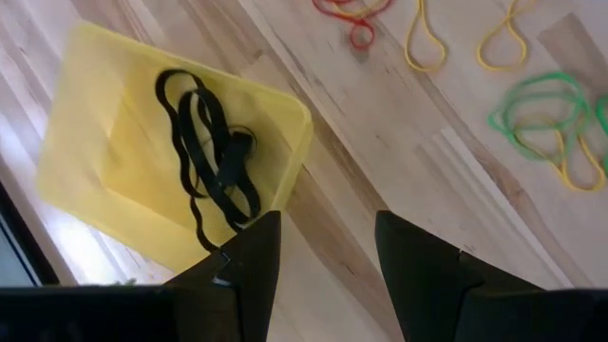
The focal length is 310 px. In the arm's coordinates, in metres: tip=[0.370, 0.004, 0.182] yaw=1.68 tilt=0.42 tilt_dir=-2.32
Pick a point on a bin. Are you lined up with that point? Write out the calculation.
Bin: at (115, 161)
Where the gripper would land: (374, 185)
Error right in the image ≈ -0.304 m
Error up in the image ≈ 0.025 m
Image right, in the arm's axes = (cos(yaw), sin(yaw)) = (cos(1.68), sin(1.68)) = (-0.109, 0.994)
Image up, in the arm's axes = (-sin(yaw), cos(yaw)) = (-0.994, -0.109)
Move = error right × image right + error up × image up = -0.304 × (-0.109, 0.994) + 0.025 × (-0.994, -0.109) = (0.008, -0.305) m
Target = tip + move = (0.370, 0.004) + (0.008, -0.305) = (0.378, -0.301) m
Distance to move = √(0.008² + (-0.305)²) = 0.305 m
Lined up (within 0.02 m)? 0.305 ≥ 0.02, so no
